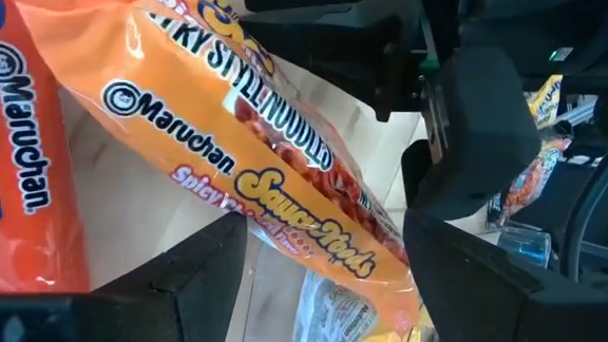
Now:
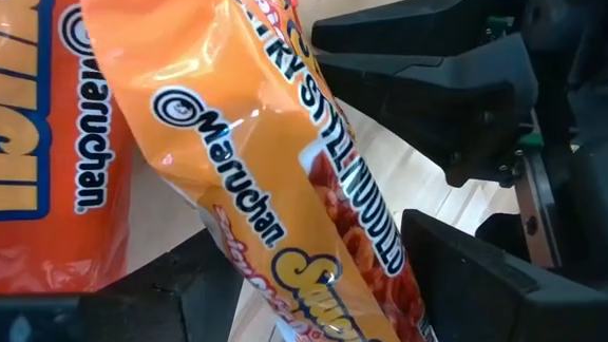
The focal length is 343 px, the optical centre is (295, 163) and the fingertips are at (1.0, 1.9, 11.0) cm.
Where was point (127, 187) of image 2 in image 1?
[68, 188]
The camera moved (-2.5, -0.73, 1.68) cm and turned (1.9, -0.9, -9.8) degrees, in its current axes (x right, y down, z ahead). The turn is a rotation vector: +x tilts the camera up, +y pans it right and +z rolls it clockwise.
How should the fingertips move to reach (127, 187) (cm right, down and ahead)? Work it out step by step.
In image 1: (68, 188)
Lens distortion: small
Corrected for the turn = (68, 188) rotated by (-1.9, 0.9, 9.8) degrees = (74, 161)
Parallax in x = 74 - 127 = -53 px
Pixels from centre = 74 - 295 = -221 px
Depth = (focal length * move right - pixels from centre * move ahead) / parallax = (343 * (-2.5) - (-221) * 1.68) / (-53) = (-857.5 - (-371.28)) / (-53) = -486.22 / (-53) = 9.2 cm
Right of the camera = (x - centre x) * depth / focal length = (127 - 295) * 9.2 / 343 = -4.5 cm
Down from the camera = (y - centre y) * depth / focal length = (187 - 163) * 9.2 / 343 = 0.6 cm
Offset = (right, down, depth) - fingertips = (-4.5, 0.6, 9.2) - (1.0, 1.9, 11.0) = (-5.5, -1.3, -1.8) cm
If I closed now, would that point be between the fingertips? no
